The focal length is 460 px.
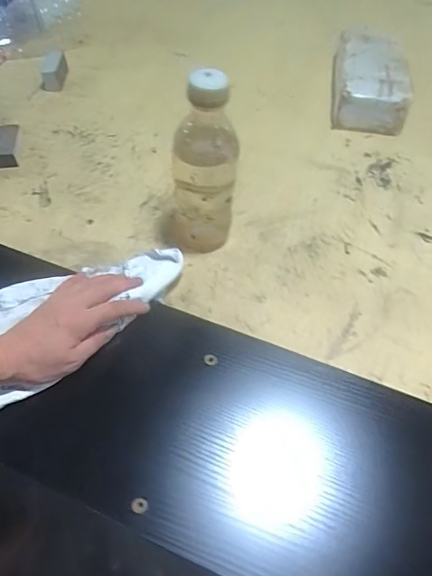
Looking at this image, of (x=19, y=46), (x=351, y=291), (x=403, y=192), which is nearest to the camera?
(x=351, y=291)

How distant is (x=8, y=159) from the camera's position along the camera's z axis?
2.282ft

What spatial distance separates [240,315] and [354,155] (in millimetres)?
343

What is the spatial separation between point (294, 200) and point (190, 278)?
196mm

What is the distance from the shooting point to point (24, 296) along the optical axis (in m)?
0.521

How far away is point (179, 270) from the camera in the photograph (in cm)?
54.6

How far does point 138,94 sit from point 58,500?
0.985 meters

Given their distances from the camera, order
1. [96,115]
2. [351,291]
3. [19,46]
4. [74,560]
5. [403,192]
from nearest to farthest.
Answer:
1. [351,291]
2. [403,192]
3. [96,115]
4. [19,46]
5. [74,560]

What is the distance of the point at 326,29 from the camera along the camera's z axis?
0.964m

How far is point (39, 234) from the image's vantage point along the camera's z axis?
0.614 metres

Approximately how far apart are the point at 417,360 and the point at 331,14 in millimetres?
806

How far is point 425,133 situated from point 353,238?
258 millimetres

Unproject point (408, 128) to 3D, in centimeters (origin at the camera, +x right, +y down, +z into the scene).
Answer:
(30.5, -25.2, 72.4)

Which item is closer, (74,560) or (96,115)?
(96,115)

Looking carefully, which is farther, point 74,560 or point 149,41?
point 74,560

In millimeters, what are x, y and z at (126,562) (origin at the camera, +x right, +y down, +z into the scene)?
(-222, 682, 1137)

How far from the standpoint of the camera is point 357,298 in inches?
21.31

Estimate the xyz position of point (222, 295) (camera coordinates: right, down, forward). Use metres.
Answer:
(0.007, 0.009, 0.548)

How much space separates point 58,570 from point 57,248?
0.898 metres

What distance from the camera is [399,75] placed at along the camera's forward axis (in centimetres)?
71.2

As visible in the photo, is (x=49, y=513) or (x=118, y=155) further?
(x=49, y=513)

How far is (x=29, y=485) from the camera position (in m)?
1.172

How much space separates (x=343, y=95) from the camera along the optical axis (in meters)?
0.697
